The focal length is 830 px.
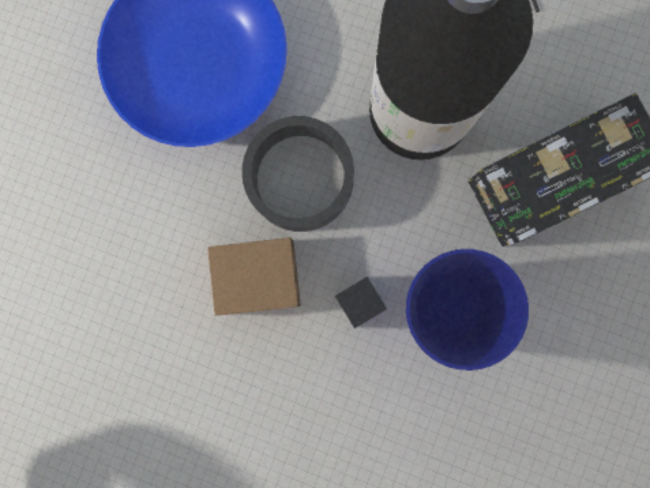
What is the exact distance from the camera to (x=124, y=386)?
71.8cm

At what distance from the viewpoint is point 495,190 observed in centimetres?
64.6

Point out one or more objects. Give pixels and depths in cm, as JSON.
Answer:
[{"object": "cup", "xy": [466, 310], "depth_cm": 71.1}, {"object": "box", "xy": [570, 171], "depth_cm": 64.5}]

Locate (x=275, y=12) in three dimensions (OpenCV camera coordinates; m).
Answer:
(-0.041, -0.195, 0.701)

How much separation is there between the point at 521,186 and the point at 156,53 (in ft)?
1.097

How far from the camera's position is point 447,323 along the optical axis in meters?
0.711

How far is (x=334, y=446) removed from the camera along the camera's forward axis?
71.2 cm

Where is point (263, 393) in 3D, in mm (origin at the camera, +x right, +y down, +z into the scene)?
(-53, 128, 715)

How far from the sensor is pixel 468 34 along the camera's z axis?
448mm

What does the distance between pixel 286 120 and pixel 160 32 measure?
0.153 m

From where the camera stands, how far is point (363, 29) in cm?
73.1

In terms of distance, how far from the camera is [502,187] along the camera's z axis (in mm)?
646

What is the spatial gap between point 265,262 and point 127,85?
0.659 feet

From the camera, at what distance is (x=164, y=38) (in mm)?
731
